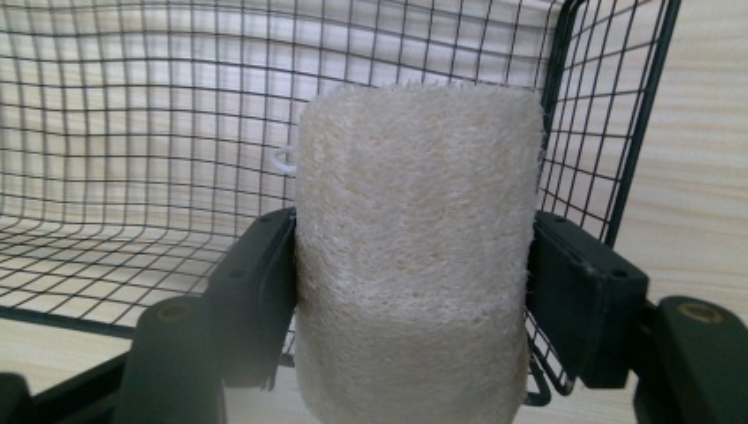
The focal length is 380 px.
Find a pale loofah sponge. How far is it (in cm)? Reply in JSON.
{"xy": [417, 177], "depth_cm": 6.9}
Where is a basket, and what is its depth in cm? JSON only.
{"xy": [157, 90], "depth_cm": 19.9}
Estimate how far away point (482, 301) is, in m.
0.076
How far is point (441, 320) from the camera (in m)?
0.075
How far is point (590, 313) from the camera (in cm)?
7.0
